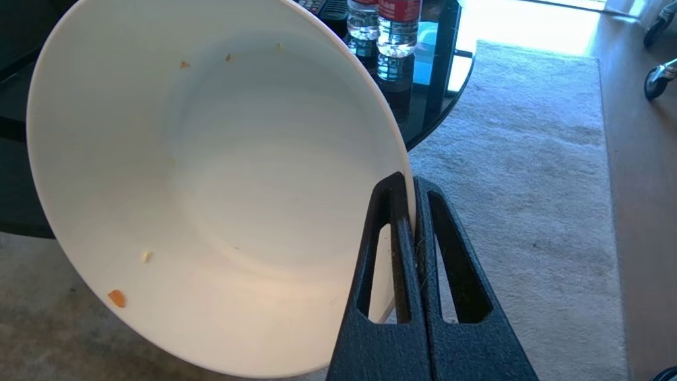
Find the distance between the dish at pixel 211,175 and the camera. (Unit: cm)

17.9 cm

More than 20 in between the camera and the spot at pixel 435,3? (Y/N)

Y

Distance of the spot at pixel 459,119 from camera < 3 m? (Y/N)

Y

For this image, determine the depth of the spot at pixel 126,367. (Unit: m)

0.813 m

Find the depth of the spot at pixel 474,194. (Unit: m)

1.075 m

